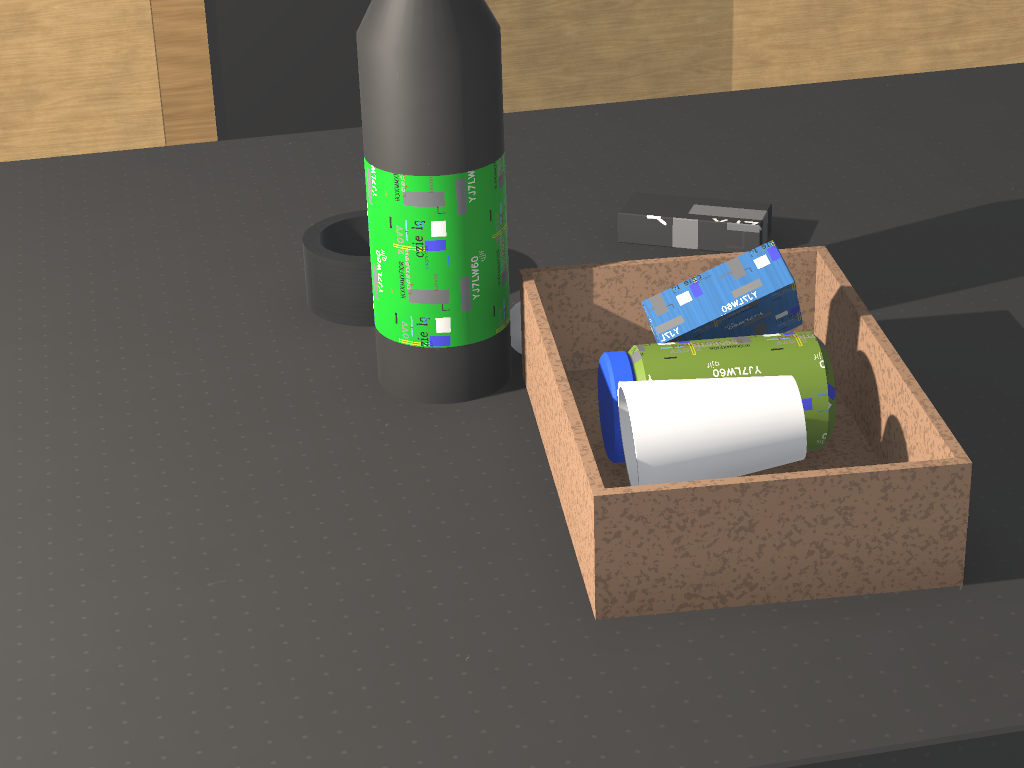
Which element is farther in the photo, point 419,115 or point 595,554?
point 419,115

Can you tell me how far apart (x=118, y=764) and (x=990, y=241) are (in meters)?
0.823

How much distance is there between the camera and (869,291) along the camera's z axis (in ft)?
4.840

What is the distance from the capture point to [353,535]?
1.192 m

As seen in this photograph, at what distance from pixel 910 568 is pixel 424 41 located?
0.417 metres

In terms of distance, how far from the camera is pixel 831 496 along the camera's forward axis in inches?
42.91

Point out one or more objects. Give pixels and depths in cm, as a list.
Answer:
- box (729, 300): 123.8 cm

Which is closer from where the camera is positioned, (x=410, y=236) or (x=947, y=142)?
(x=410, y=236)

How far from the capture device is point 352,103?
113.44 inches

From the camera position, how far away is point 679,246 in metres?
1.554

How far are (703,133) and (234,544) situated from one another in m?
0.740

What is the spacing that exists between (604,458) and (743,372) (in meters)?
0.104

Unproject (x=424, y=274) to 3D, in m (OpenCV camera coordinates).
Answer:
(-0.054, -0.068, 1.298)

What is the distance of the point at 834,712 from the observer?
1024mm

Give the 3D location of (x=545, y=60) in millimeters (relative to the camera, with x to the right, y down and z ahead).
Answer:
(61, -589, 3805)

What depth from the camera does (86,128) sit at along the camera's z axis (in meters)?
3.681

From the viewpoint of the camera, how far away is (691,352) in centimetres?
122.3

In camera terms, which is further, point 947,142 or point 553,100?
point 553,100
